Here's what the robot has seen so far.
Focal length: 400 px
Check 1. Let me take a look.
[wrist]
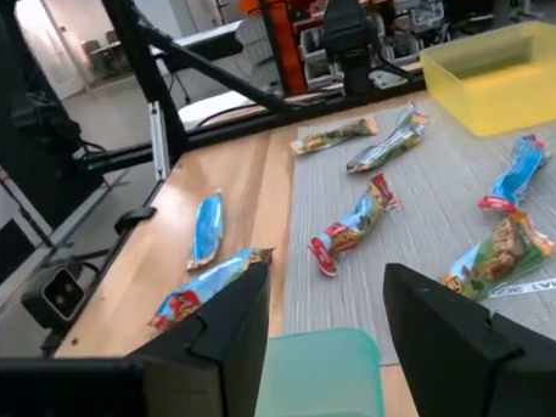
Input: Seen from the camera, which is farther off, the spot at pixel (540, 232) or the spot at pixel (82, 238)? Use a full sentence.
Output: Given the spot at pixel (540, 232) and the spot at pixel (82, 238), the farther one from the lens is the spot at pixel (82, 238).
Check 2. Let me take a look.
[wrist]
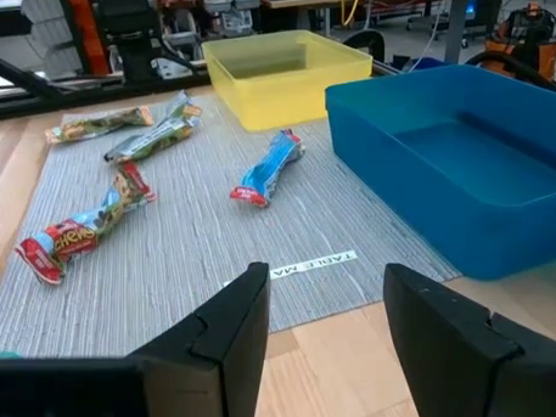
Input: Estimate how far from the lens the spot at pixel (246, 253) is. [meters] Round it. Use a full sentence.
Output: The spot at pixel (246, 253) has a depth from the camera of 0.31 m.
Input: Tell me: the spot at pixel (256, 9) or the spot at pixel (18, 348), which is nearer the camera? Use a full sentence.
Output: Checking the spot at pixel (256, 9) against the spot at pixel (18, 348), the one with less depth is the spot at pixel (18, 348).
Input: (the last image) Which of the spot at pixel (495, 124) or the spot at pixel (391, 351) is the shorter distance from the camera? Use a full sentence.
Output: Comparing the spot at pixel (495, 124) with the spot at pixel (391, 351), the nearer to the camera is the spot at pixel (391, 351).
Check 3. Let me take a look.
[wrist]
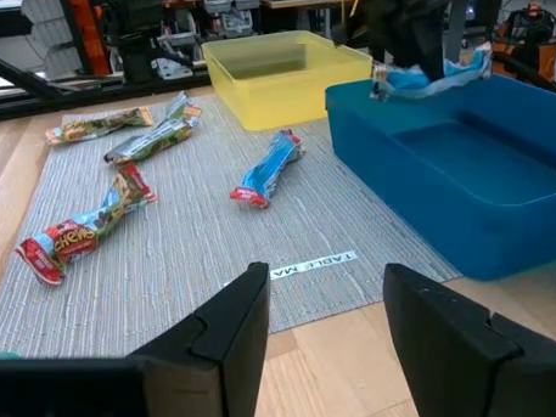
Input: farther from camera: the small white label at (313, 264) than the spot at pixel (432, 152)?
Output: Nope
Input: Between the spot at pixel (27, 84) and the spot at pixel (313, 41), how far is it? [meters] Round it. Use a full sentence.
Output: The real-world distance between the spot at pixel (313, 41) and the spot at pixel (27, 84) is approximately 0.46 m.
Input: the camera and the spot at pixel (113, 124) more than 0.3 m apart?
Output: Yep
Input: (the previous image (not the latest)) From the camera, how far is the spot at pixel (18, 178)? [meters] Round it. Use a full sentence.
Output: Relative to the camera, the spot at pixel (18, 178) sits at a depth of 0.45 m.
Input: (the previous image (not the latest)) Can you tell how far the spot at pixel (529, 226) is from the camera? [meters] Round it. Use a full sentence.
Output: Relative to the camera, the spot at pixel (529, 226) sits at a depth of 0.23 m.
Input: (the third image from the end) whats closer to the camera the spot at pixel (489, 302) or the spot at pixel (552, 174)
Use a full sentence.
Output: In the depth comparison of the spot at pixel (489, 302) and the spot at pixel (552, 174), the closer one is the spot at pixel (489, 302).
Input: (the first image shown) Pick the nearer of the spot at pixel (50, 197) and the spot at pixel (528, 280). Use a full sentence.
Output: Of the spot at pixel (528, 280) and the spot at pixel (50, 197), the one nearer the lens is the spot at pixel (528, 280).
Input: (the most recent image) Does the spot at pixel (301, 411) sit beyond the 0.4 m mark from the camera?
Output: Nope
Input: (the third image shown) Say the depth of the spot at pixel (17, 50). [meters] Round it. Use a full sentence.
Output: The range from the camera to the spot at pixel (17, 50) is 4.19 m.
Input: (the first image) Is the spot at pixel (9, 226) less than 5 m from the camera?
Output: Yep
